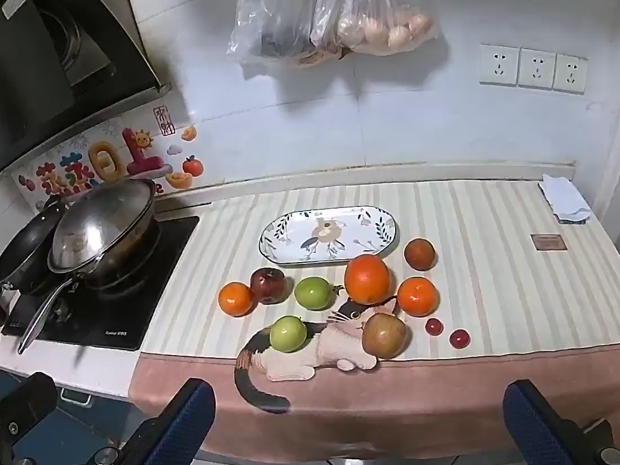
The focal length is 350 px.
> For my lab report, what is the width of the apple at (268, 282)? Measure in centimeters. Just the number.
6.3
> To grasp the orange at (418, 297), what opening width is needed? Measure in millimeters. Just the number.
66
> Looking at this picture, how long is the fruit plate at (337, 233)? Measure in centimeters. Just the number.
27.8
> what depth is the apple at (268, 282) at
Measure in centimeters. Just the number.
57.8
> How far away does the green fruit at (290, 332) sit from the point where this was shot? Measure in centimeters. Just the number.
51.8
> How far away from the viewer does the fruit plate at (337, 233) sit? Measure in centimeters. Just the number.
70.5
